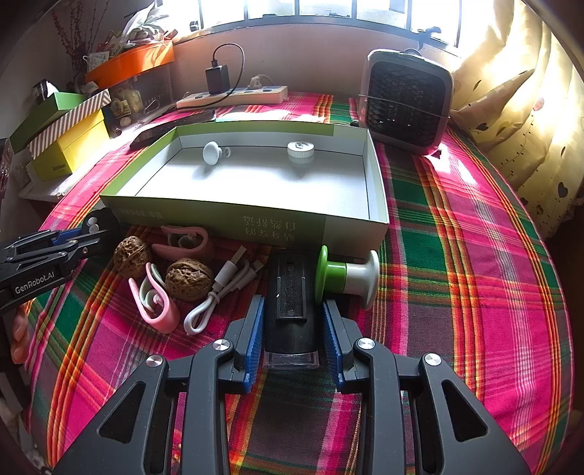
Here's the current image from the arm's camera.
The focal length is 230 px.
1. in the picture how much farther away the point at [323, 73] is than the point at [297, 212]
(Unit: centimeters) Number only.
31.3
2. Could you estimate how much farther the point at [308, 100] is from the camera than the point at [435, 273] (centimeters)? Number only.
26.5
3. Let me know the depth of the point at [211, 76]. (Unit: centimeters) Number only.
36.4
4. Estimate the distance that separates the point at [166, 168] and the point at [211, 76]. (Unit: centimeters) Number only.
30.6
5. Give me the depth of the point at [166, 168]. (Unit: centimeters) Number only.
23.0
6. Estimate the distance between the camera and the point at [445, 356]. (Unit: centimeters) Number only.
10.1
